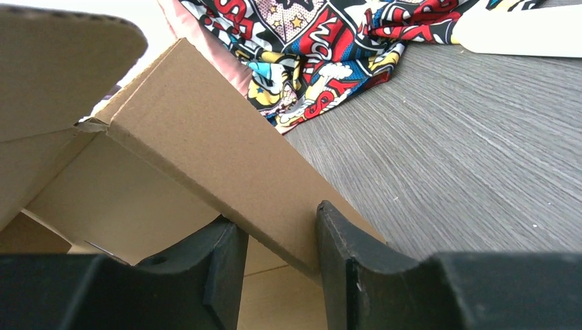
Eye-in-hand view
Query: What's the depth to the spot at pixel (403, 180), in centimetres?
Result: 23.7 cm.
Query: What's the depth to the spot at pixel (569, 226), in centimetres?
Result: 14.8 cm.
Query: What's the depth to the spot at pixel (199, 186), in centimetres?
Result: 9.7 cm.
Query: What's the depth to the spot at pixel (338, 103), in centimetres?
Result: 37.7 cm.
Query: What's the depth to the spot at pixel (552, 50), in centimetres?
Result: 21.0 cm.
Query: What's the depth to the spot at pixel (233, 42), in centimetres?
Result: 48.7 cm.
